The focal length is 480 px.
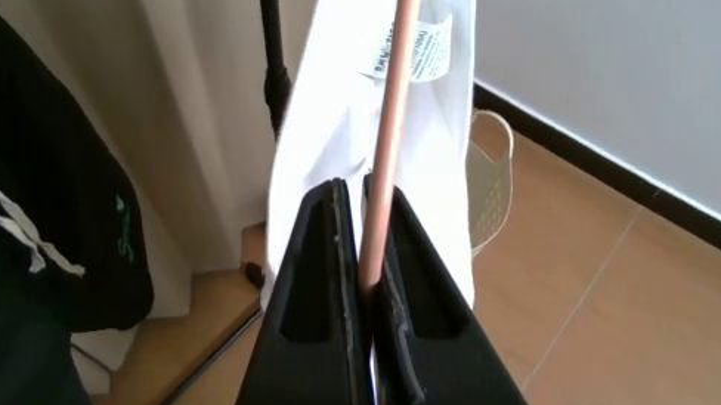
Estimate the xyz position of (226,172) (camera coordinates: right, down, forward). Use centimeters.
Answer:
(-29.8, -6.7, 104.5)

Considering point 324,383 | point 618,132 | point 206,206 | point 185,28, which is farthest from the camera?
point 618,132

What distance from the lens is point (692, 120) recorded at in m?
1.259

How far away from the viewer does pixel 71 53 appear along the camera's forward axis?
0.631 metres

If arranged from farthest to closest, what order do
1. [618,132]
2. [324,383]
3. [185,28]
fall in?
1. [618,132]
2. [185,28]
3. [324,383]

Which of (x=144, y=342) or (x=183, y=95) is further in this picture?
(x=144, y=342)

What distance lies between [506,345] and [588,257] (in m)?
0.371

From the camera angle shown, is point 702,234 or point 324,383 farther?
point 702,234

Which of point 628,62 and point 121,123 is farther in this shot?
point 628,62

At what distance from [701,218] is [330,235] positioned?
1589 millimetres

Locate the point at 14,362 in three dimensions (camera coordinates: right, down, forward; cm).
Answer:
(-28.6, 13.2, 36.7)

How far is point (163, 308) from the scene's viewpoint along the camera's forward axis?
1.149m

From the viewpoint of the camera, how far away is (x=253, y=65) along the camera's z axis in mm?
877

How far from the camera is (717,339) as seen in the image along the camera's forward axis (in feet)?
4.190

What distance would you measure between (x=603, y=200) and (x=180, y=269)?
1235 millimetres

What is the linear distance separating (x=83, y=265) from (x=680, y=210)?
1.513 meters

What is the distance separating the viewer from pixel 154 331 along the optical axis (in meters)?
1.211

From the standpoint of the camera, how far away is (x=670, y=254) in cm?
141.1

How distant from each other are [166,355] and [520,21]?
4.258 ft

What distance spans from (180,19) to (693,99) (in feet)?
3.853

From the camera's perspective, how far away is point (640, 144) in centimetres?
138.2

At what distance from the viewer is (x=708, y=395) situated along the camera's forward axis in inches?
47.11

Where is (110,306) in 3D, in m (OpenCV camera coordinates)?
(-0.304, 0.126, 0.554)
